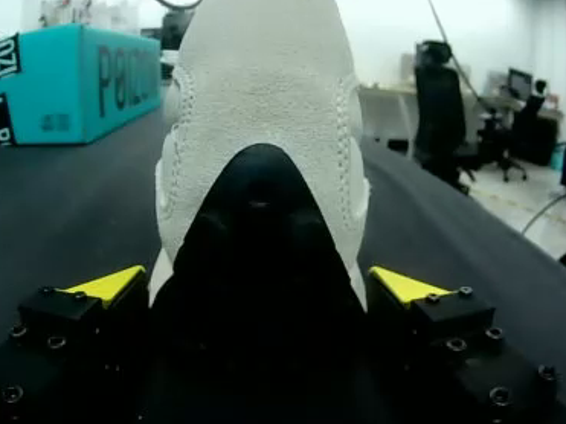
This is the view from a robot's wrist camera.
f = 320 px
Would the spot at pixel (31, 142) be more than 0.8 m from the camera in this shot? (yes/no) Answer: no
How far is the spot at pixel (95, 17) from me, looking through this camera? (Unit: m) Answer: 2.37 m
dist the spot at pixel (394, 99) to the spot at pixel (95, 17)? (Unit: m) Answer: 3.26 m
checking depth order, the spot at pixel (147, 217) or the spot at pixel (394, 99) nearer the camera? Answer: the spot at pixel (147, 217)
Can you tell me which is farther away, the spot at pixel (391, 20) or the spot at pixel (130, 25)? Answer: the spot at pixel (391, 20)
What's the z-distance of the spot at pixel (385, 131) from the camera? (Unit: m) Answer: 3.46 m
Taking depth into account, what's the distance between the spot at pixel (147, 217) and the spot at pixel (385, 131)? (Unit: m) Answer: 3.61 m
